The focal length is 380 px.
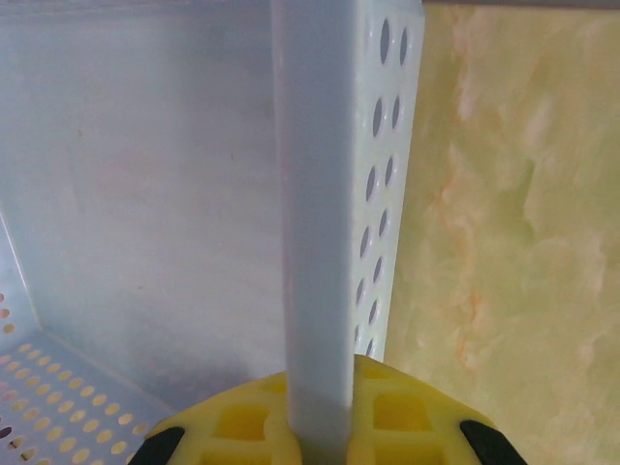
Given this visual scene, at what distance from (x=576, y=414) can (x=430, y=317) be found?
0.194ft

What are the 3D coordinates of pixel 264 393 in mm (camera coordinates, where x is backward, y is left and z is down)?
(-75, 10, 32)

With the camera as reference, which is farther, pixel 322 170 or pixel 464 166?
pixel 464 166

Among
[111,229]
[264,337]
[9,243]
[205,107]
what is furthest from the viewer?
[9,243]

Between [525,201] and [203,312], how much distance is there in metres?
0.15

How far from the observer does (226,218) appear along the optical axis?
0.17 m

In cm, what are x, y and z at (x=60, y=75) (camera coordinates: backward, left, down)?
(-19.6, 13.3, -8.3)

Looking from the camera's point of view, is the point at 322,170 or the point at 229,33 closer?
the point at 322,170

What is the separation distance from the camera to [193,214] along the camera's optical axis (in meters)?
0.18

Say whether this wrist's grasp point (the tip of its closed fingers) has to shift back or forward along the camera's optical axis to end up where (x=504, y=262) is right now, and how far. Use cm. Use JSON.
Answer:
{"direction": "forward", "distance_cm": 4.4}

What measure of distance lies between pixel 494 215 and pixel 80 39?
0.20m

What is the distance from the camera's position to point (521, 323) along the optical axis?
0.452ft

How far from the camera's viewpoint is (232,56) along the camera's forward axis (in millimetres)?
145

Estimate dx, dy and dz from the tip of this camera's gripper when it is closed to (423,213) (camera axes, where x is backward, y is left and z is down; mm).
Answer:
(-56, -42, -44)

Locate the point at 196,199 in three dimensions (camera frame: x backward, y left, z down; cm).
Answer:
(-17.5, 5.4, -1.6)

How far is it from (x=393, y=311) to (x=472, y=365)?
1.45 inches

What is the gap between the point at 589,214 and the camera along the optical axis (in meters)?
0.12

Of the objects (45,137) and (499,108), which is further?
(45,137)

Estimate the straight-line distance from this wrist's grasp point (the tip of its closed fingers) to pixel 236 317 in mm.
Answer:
100

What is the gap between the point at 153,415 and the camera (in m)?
0.23

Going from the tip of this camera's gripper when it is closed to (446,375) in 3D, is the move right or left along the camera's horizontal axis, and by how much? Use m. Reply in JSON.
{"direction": "right", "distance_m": 0.054}

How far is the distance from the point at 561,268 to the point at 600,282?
1.2 centimetres

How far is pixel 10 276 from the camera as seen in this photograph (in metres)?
0.28

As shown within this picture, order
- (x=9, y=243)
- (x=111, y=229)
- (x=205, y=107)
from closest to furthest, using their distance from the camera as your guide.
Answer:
(x=205, y=107) → (x=111, y=229) → (x=9, y=243)

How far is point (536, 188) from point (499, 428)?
95mm

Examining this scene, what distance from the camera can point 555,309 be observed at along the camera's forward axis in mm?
131

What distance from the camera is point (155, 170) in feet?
0.60
